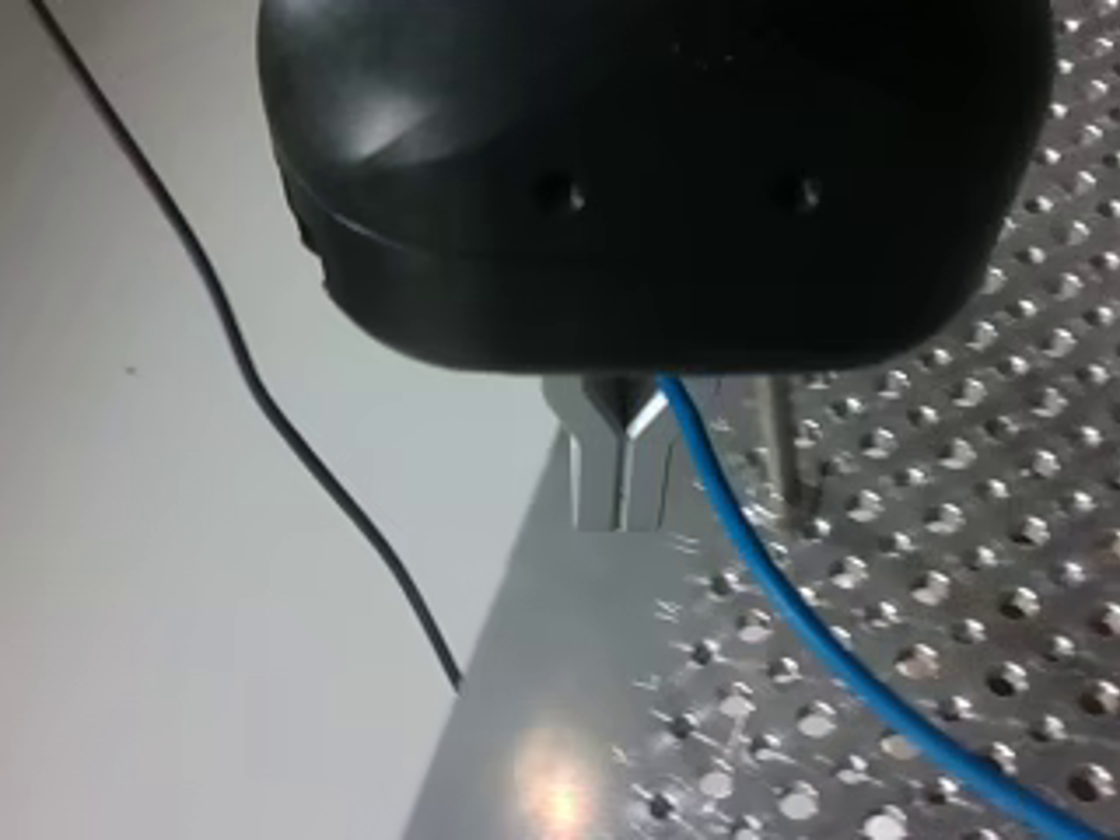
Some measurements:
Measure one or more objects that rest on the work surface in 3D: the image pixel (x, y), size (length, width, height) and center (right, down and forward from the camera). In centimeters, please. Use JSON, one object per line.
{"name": "metal rod", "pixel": [775, 414], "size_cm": [1.2, 0.9, 5.3], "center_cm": [5.7, 1.0, 26.9]}

